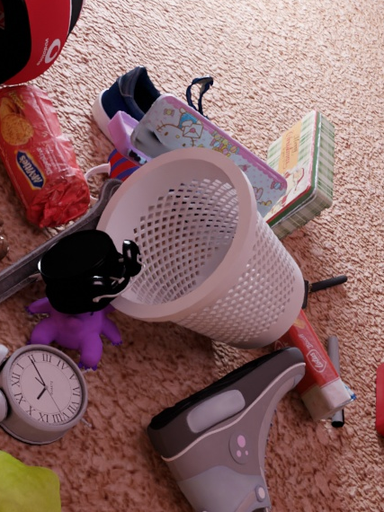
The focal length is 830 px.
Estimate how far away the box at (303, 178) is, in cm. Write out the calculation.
Opposite edges: (304, 115), (299, 227)
True size across the line of sight ≈ 16.8 cm
Size in pixels = √((304 - 299)² + (227 - 115)²) = 112 px
Depth = focal length × true size / size in pixels = 830 × 16.8 / 112 = 124.5 cm
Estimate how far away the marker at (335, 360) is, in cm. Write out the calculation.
Opposite edges: (332, 335), (338, 428)
True size across the line of sight ≈ 12.6 cm
Size in pixels = √((338 - 332)² + (428 - 335)²) = 93 px
Depth = focal length × true size / size in pixels = 830 × 12.6 / 93 = 112.5 cm
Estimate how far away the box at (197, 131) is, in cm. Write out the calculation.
Opposite edges: (118, 112), (277, 202)
True size across the line of sight ≈ 21.6 cm
Size in pixels = √((277 - 118)² + (202 - 112)²) = 183 px
Depth = focal length × true size / size in pixels = 830 × 21.6 / 183 = 98.0 cm
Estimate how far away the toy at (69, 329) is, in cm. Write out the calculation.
Opposite edges: (34, 327), (120, 343)
True size across the line of sight ≈ 9.2 cm
Size in pixels = √((120 - 34)² + (343 - 327)²) = 87 px
Depth = focal length × true size / size in pixels = 830 × 9.2 / 87 = 87.8 cm
